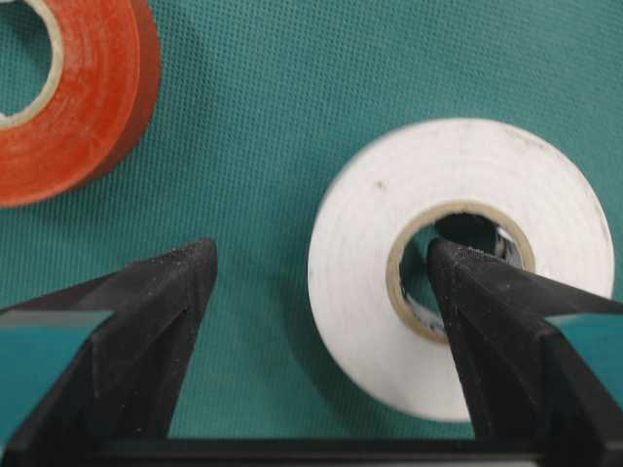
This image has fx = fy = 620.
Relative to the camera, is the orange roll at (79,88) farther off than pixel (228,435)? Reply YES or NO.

NO

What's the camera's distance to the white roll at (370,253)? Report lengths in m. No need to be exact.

0.15 m

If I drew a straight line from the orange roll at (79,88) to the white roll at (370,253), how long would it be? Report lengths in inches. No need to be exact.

3 in

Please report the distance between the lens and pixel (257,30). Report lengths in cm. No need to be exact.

16 cm

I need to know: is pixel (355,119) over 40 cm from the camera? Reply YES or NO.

NO

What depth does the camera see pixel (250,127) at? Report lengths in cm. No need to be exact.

17 cm

